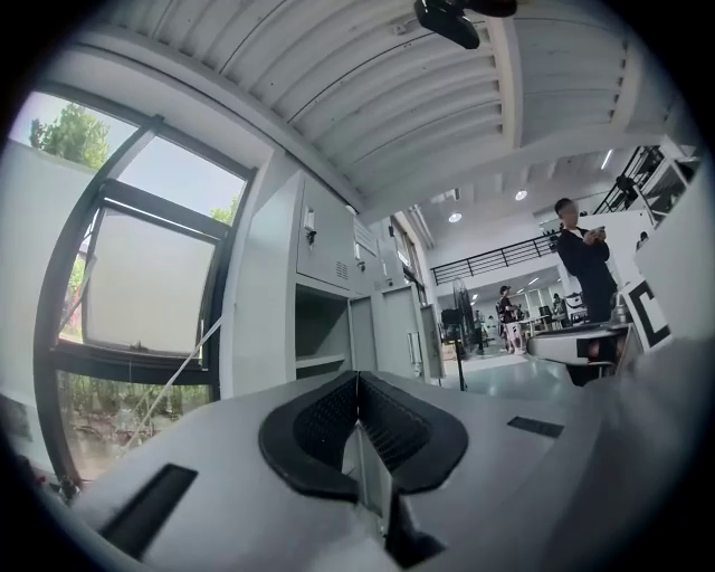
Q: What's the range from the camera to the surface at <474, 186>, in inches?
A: 164.9 in
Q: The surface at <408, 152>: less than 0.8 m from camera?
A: no
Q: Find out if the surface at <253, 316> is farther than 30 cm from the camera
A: yes
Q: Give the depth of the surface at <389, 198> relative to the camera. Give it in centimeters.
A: 181.0 cm
